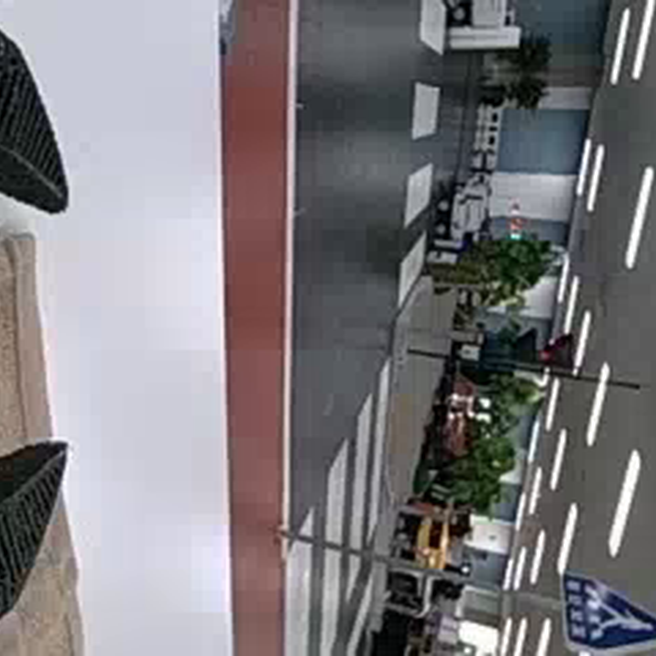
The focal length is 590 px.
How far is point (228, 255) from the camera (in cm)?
238.6
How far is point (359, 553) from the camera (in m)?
3.267
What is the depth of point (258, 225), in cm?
265.7
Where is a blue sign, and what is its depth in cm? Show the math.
Position in the image: (610, 627)
Edge pixels: (564, 615), (651, 615)
Apparent span = 651 - 564 = 87 px
Actual span: about 41.5 cm
Depth = focal length * actual span / apparent span = 590 * 41.5 / 87 = 281.4 cm
